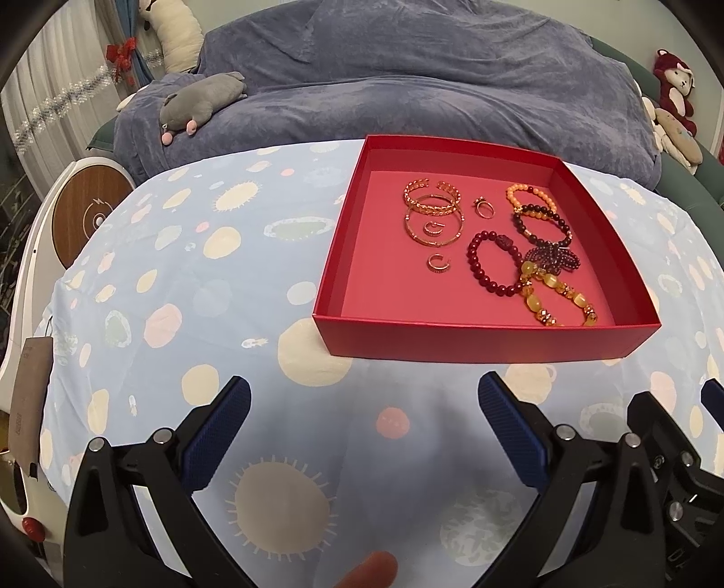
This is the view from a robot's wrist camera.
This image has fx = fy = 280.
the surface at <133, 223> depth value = 13.1 in.
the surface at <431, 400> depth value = 6.2 in.
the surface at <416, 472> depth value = 5.2 in.
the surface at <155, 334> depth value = 7.9 in.
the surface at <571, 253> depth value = 7.9 in.
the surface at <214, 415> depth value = 3.0 in.
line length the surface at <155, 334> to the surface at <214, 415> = 7.3 in.
